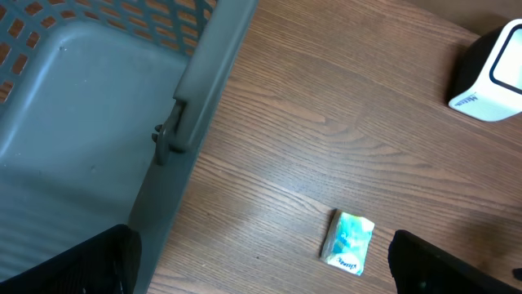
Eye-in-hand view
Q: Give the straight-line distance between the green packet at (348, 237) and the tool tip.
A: 294 millimeters.
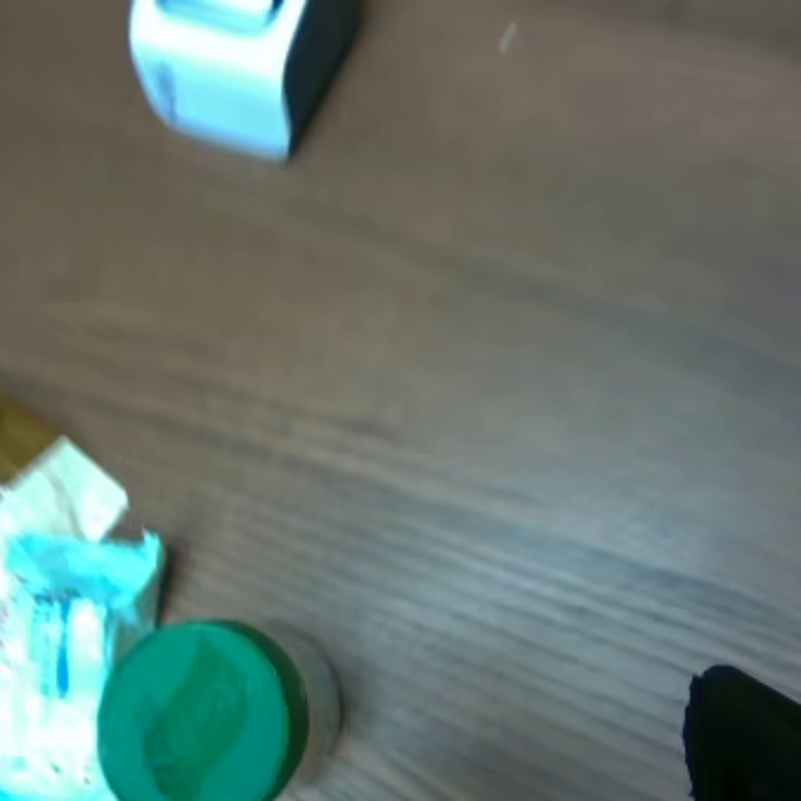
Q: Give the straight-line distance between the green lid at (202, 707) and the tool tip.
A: 166 millimeters.
